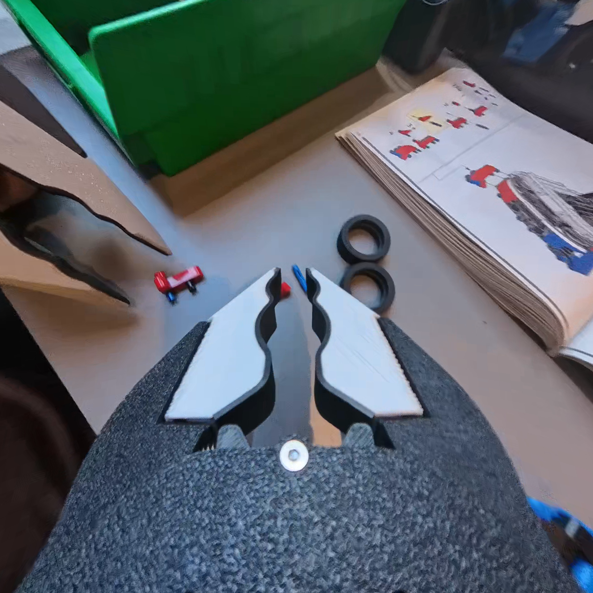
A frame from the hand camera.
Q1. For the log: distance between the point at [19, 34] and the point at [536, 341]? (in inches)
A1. 21.6

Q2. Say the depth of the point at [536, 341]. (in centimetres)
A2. 20.6

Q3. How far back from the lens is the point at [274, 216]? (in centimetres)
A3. 21.4

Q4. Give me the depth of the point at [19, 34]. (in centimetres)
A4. 23.9

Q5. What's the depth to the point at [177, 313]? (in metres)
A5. 0.184

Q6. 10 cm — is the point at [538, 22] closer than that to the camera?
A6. No.

